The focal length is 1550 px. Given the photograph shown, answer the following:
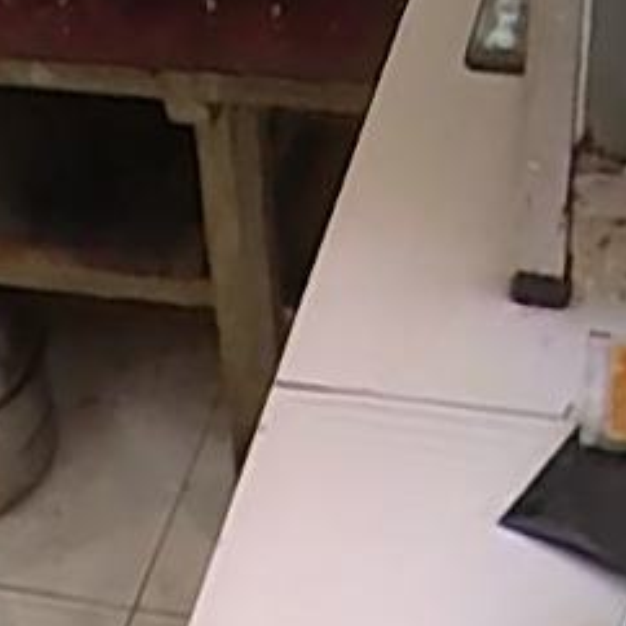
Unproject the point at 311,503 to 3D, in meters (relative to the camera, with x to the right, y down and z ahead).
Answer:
(-0.001, 0.079, 0.639)

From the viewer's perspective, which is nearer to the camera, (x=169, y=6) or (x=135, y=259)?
(x=169, y=6)

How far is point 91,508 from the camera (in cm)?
156.9

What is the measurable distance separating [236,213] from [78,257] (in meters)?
0.196

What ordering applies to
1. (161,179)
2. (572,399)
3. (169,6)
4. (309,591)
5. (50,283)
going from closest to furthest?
(309,591)
(572,399)
(169,6)
(161,179)
(50,283)

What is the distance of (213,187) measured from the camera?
4.382 feet

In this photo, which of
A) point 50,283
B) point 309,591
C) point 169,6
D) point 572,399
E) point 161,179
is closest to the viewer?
point 309,591

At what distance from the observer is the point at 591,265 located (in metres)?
0.727

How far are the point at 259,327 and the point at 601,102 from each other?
0.752 meters

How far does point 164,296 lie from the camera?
57.28 inches

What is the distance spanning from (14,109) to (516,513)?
84.0 cm

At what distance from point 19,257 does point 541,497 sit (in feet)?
3.071

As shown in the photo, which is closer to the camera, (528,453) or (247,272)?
(528,453)

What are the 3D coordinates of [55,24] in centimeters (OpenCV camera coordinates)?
(-20.6, -23.0, 124.8)

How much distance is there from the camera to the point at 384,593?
61.3cm

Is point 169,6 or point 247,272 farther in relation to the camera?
point 247,272

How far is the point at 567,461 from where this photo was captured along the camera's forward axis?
2.097 ft

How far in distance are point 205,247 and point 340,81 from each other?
0.278 meters

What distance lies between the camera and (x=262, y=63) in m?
1.204

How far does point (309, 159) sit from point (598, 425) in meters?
0.640

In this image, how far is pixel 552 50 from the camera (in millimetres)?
643

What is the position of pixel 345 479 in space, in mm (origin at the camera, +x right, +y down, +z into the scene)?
(13, 69, 642)

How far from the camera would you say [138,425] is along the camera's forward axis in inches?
64.98
